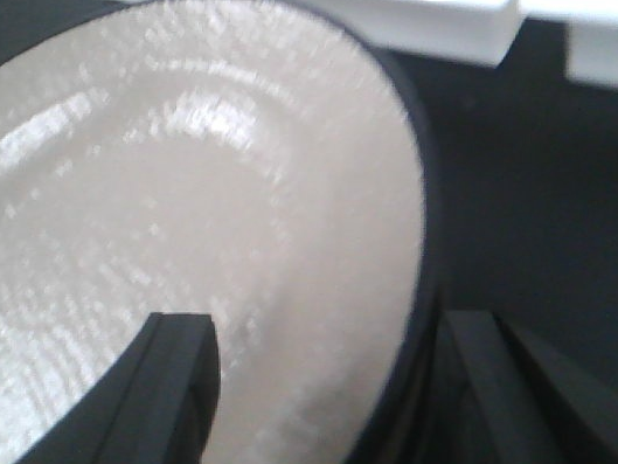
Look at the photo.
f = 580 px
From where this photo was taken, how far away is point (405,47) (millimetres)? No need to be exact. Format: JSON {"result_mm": 250}
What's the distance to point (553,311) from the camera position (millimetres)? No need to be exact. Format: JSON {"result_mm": 206}
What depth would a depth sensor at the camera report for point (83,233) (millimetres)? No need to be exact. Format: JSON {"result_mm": 210}
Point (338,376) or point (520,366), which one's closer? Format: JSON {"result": "point (520,366)"}
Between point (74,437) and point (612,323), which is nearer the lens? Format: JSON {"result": "point (74,437)"}
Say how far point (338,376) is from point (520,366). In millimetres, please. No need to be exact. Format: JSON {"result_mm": 53}
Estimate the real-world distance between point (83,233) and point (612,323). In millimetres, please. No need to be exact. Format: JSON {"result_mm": 188}
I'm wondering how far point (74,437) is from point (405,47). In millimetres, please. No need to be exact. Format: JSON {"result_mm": 218}
